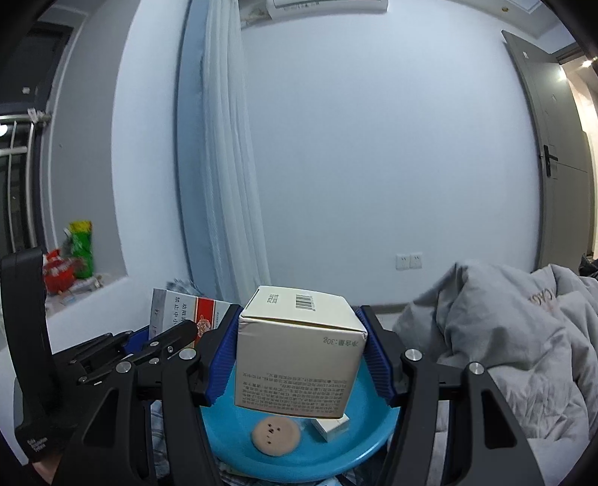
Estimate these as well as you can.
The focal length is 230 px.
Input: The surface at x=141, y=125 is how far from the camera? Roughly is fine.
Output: 59 centimeters
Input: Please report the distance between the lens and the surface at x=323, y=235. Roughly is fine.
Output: 135 centimeters
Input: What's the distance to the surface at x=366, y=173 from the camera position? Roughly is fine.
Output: 122 centimeters
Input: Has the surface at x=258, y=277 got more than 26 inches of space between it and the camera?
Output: Yep
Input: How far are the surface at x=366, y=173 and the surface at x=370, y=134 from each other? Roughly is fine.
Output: 23 centimeters
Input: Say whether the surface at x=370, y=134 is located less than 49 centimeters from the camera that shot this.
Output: Nope
